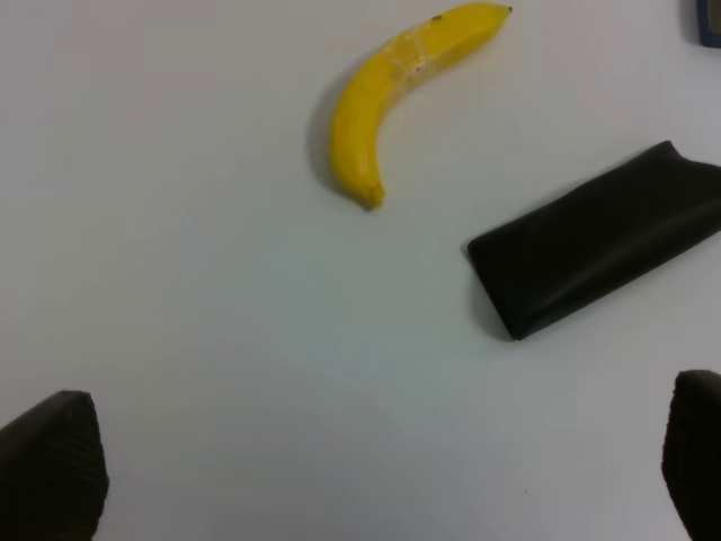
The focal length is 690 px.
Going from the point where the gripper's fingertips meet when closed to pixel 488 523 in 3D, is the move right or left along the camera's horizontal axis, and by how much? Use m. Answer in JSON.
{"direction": "right", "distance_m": 0.063}

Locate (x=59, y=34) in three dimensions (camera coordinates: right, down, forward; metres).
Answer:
(-0.215, -0.167, 0.489)

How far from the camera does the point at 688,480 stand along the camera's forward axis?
0.11 metres

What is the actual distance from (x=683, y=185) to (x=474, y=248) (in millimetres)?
131

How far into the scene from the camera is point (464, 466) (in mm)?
383

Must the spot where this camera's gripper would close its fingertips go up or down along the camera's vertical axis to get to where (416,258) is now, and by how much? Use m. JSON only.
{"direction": "up", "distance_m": 0.036}

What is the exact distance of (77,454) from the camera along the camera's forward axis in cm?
11.0

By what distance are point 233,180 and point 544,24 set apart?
0.26 m

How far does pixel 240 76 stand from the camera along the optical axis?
1.576ft

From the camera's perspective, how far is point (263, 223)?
437 mm

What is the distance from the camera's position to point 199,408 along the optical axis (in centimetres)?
39.0

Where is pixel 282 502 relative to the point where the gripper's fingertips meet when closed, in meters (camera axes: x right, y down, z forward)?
(-0.048, 0.096, 0.252)

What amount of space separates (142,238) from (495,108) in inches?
9.87

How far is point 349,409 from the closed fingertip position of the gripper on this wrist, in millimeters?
277

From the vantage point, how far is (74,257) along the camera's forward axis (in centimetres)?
42.3

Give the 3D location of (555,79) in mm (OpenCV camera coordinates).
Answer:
(135, -136, 488)

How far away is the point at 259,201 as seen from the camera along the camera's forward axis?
443mm

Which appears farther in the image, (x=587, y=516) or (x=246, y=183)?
(x=246, y=183)

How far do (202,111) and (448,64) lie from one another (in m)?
0.17

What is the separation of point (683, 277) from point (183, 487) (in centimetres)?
32.3

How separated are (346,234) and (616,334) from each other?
175 millimetres

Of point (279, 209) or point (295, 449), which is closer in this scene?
point (295, 449)

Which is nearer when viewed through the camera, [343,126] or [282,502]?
[282,502]

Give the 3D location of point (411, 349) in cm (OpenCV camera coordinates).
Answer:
(2.8, 4.6, 40.8)

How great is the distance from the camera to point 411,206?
445 mm
